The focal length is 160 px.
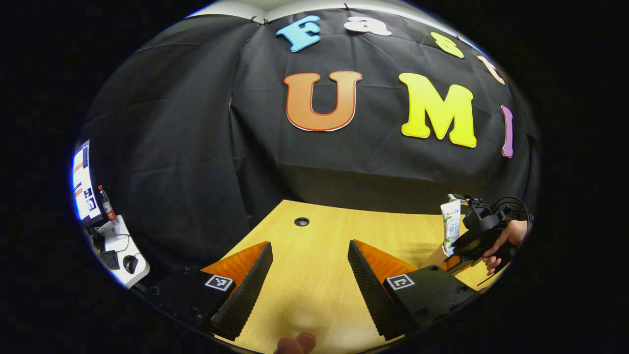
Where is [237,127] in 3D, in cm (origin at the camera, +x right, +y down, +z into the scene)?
(-33.0, -26.1, 58.9)

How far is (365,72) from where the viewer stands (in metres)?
0.453

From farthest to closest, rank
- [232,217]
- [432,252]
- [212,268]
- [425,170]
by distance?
1. [232,217]
2. [425,170]
3. [432,252]
4. [212,268]

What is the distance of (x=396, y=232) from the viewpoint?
1.555ft

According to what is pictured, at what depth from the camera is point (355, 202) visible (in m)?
0.620

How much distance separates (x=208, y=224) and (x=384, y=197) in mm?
799

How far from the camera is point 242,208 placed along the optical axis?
722mm

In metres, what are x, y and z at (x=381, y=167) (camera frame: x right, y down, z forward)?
(0.248, -0.051, 0.542)

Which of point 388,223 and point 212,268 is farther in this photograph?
point 388,223

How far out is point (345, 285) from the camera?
0.911ft

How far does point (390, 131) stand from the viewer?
0.497 metres

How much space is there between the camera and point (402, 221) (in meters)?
0.539

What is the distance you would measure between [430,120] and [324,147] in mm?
438

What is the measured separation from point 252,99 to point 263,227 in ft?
1.903

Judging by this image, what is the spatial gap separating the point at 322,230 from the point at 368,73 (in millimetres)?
688

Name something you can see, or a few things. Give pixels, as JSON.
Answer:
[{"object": "small white side table", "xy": [120, 250]}]

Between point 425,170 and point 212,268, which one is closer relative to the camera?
point 212,268

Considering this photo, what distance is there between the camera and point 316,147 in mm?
578
